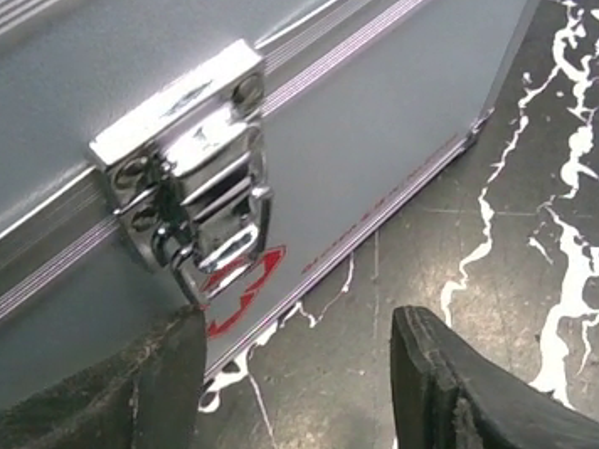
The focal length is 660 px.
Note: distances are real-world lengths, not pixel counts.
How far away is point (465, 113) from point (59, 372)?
14.8cm

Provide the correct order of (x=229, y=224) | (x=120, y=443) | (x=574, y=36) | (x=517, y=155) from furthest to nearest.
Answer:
(x=574, y=36) > (x=517, y=155) > (x=229, y=224) > (x=120, y=443)

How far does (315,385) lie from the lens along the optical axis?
0.672 ft

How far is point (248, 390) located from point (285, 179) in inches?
3.45

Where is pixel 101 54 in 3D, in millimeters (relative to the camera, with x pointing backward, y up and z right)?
(-80, 20, -23)

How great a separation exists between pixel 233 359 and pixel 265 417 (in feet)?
0.068

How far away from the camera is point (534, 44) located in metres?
0.273

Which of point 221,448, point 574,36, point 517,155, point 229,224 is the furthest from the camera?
point 574,36

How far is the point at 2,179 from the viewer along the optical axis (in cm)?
8.1

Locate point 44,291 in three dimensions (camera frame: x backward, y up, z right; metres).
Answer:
(-0.102, -0.010, -0.039)

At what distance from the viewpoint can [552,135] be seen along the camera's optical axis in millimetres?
251

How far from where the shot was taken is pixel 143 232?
107mm

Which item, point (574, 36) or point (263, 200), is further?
point (574, 36)

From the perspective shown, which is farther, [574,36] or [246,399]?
[574,36]

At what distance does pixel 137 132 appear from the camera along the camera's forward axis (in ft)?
0.296

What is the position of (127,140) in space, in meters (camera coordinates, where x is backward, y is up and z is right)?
(-0.090, 0.011, -0.023)

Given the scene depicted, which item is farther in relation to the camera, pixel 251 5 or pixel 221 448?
pixel 221 448

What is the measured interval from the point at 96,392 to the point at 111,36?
0.047 m

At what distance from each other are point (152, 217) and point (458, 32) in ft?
0.305

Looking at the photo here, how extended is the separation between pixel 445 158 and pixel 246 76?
0.147 meters

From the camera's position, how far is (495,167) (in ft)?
0.801

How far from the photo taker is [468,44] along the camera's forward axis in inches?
6.65

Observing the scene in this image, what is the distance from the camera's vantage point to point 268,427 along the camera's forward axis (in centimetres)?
19.9
